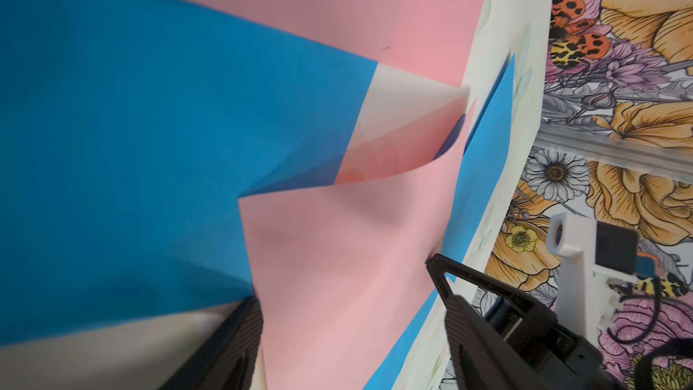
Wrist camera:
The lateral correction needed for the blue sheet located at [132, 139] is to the left.
